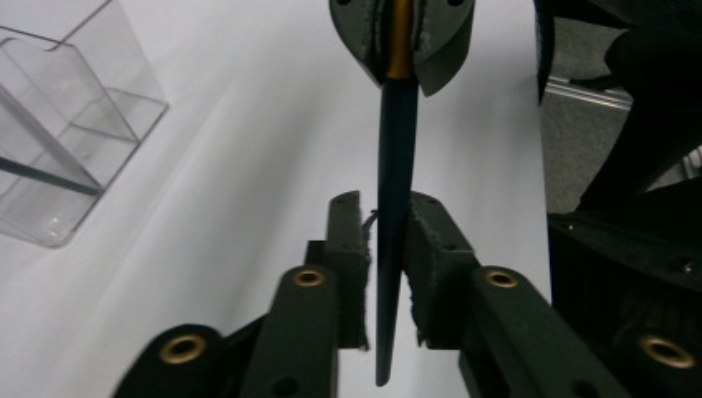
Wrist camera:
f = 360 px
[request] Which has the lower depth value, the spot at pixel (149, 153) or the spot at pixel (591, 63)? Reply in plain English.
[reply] The nearer one is the spot at pixel (149, 153).
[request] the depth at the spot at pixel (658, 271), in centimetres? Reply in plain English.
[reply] The spot at pixel (658, 271) sits about 29.7 cm away.
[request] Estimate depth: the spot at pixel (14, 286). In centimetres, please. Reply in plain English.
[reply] Somewhere near 20.1 cm.
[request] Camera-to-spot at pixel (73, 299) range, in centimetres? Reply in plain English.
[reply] I'd say 20.0 cm.
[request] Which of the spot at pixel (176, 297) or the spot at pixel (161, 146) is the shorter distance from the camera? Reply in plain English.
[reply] The spot at pixel (176, 297), it seems.
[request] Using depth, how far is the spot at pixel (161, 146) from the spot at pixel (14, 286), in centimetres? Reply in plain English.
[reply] Around 11.5 cm, point to point.
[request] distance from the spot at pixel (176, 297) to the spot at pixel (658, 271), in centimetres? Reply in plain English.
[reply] It comes to 36.8 cm.
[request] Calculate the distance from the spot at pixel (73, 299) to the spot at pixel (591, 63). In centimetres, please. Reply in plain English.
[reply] Somewhere around 161.9 cm.
